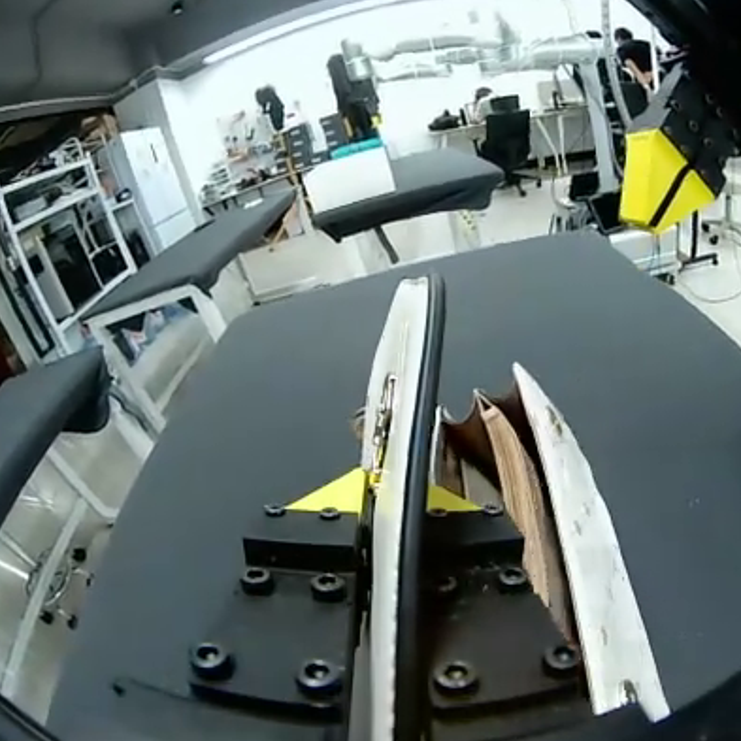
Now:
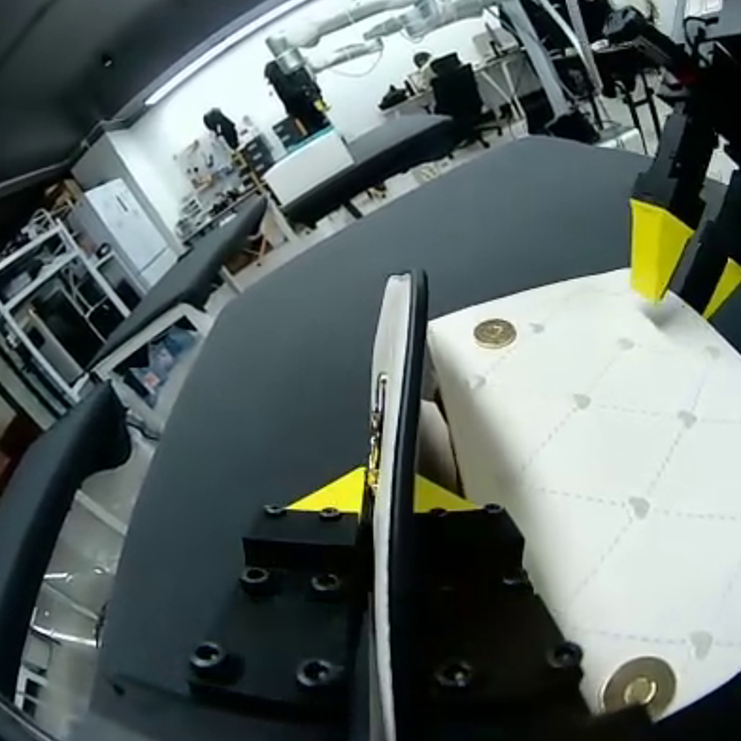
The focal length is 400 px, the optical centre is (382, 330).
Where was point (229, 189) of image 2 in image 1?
[261, 167]
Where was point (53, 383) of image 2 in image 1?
[41, 315]
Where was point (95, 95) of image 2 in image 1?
[156, 38]
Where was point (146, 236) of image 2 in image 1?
[169, 192]
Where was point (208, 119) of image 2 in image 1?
[260, 94]
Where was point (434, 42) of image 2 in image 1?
[502, 82]
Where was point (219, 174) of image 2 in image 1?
[256, 150]
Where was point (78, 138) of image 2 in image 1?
[128, 76]
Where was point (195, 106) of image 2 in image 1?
[250, 77]
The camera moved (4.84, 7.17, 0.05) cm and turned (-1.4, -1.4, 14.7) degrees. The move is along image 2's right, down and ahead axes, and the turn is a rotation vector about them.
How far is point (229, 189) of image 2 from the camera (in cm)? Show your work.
Match in image 1: (261, 167)
Lens distortion: too large to triangulate
Estimated depth ≈ 449.2 cm
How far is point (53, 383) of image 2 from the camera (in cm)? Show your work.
Match in image 1: (41, 315)
Lens distortion: too large to triangulate
Estimated depth ≈ 213.5 cm
